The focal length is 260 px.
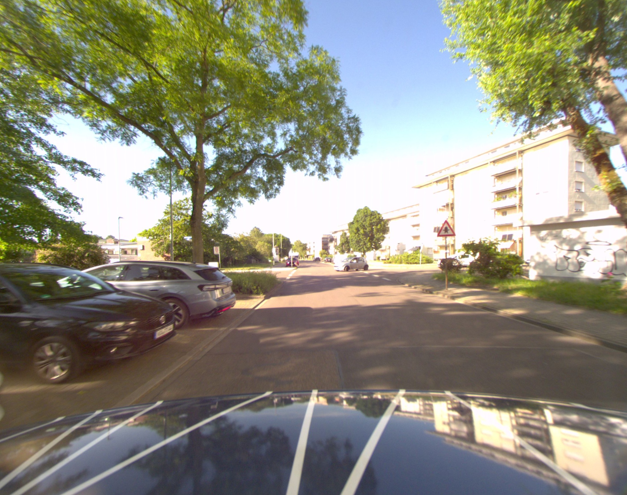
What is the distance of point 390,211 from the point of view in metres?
76.3

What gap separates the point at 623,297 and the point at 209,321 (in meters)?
11.1

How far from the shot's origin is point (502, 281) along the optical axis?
1175cm

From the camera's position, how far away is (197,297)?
5.78 m

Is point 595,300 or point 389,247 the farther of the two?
point 389,247

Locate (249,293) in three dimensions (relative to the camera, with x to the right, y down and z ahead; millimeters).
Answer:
(-2647, 1941, 10738)

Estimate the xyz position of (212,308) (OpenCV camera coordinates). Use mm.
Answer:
(-2280, 1387, 5813)

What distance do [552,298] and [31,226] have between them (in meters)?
20.0

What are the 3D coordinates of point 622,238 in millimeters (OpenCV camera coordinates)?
(10523, -315, 8737)

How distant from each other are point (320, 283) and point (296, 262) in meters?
25.9

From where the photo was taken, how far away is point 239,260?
149 ft

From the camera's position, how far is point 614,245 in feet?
29.2

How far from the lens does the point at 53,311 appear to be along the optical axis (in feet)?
11.5

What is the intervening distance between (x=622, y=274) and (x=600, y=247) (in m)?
1.13

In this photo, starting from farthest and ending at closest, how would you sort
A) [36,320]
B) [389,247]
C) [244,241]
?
[389,247]
[244,241]
[36,320]

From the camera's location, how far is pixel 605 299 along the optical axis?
7.12 m

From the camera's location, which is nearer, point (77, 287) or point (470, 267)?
point (77, 287)

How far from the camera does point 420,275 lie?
19.6 meters

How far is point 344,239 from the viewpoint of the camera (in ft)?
247

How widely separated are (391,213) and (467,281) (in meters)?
66.6

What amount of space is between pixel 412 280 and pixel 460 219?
41.8 m

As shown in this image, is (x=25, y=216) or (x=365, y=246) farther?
(x=365, y=246)

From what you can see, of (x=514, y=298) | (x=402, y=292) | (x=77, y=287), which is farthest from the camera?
(x=402, y=292)
